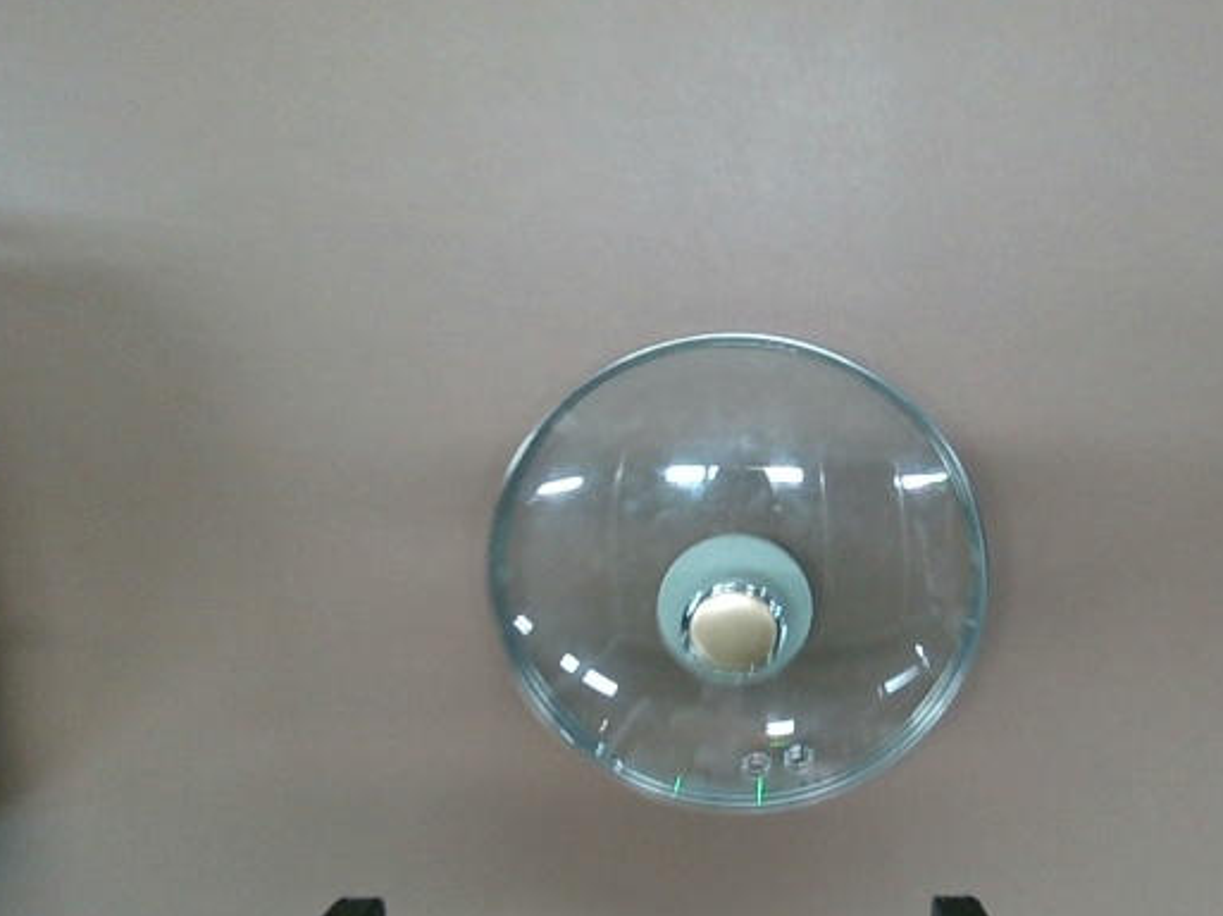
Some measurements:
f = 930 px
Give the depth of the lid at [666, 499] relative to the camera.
43.3 centimetres
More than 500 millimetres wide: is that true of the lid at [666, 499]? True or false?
False
